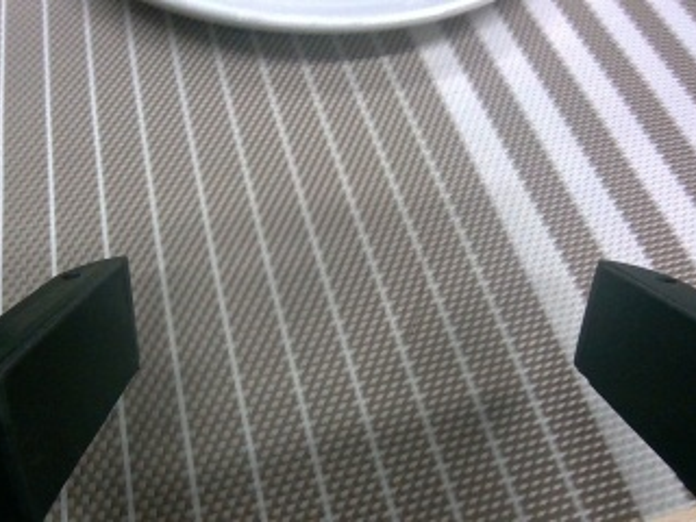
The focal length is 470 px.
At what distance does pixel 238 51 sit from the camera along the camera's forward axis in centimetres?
14.5

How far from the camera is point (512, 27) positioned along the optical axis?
16.3 cm

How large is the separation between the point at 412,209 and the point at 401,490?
6.8cm

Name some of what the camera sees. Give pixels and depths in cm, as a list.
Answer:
- mat (309, 270): 11.7 cm

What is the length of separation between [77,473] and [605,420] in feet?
0.37

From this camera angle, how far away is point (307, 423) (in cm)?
10.1

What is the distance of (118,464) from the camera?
0.09 m

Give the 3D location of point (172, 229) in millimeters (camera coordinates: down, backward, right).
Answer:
(-8, -117, -45)

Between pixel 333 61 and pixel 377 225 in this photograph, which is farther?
pixel 333 61

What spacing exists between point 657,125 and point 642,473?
0.10m

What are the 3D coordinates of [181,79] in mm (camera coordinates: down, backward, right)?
(-55, -138, -50)

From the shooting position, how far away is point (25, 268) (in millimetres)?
108

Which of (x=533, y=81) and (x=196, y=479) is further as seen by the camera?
(x=533, y=81)

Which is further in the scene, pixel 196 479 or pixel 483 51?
pixel 483 51

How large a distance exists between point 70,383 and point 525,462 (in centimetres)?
9.0

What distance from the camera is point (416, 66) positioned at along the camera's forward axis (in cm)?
15.0

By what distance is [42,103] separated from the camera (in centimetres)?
12.9

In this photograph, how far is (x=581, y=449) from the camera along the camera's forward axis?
0.348 ft
